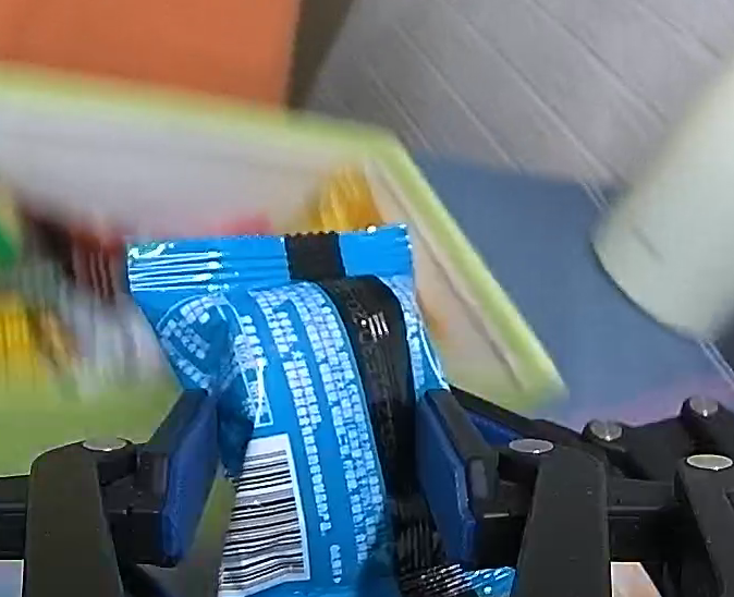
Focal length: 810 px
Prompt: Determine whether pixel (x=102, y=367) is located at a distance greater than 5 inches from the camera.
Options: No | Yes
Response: Yes

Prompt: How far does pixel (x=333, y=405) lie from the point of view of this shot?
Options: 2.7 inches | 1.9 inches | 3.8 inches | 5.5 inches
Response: 5.5 inches

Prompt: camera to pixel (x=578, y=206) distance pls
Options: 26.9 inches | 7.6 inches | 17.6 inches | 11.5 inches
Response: 26.9 inches

